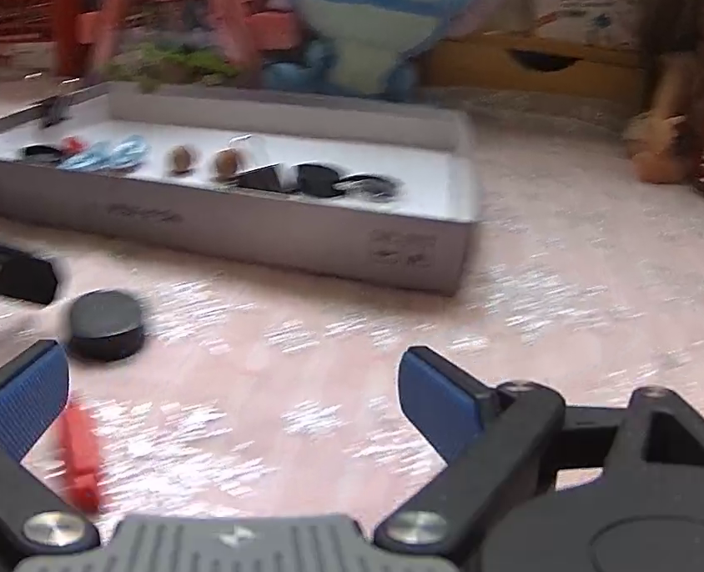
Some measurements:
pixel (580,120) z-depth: 56.6 centimeters.
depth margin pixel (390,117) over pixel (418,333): 21.7 centimeters.
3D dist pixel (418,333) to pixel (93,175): 16.8 centimeters.
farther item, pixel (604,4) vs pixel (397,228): Pixel (604,4).
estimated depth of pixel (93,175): 27.6 centimeters.
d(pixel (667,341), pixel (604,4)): 44.1 centimeters.
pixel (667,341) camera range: 25.4 centimeters.
